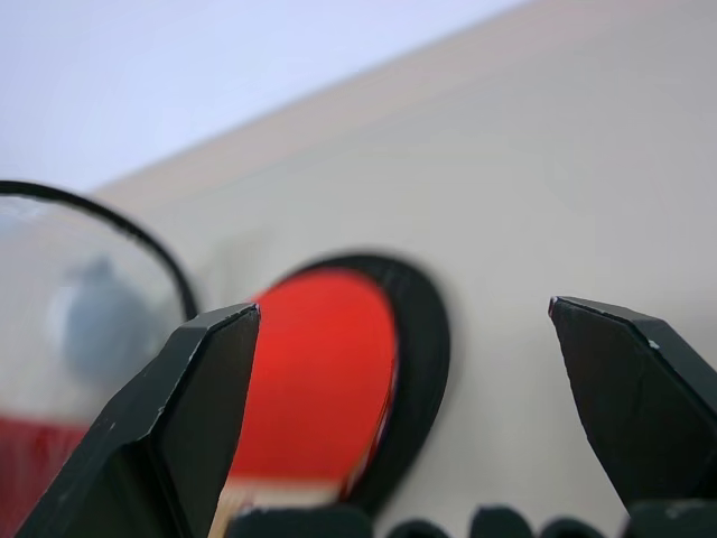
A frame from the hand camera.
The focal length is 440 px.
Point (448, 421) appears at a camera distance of 187 millimeters.
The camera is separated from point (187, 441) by 65 millimeters.
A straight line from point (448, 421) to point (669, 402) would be 130 millimeters long.
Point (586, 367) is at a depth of 88 millimeters.
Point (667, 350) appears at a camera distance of 69 millimeters.
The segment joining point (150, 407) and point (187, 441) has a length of 8 millimeters.
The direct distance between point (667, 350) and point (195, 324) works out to 80 millimeters.
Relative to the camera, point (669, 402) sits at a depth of 65 millimeters.
